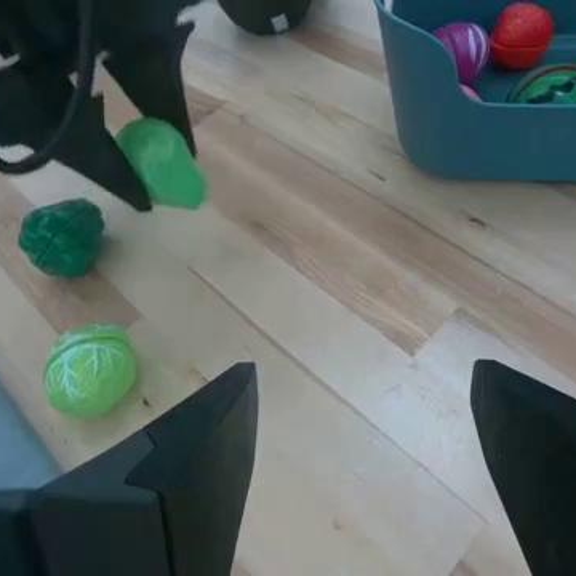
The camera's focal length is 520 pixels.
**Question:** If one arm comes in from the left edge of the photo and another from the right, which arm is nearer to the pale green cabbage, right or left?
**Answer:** left

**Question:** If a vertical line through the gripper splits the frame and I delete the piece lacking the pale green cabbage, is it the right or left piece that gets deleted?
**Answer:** right

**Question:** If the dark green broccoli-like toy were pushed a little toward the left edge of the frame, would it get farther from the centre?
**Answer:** yes

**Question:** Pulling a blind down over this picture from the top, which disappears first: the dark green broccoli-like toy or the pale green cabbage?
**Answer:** the dark green broccoli-like toy

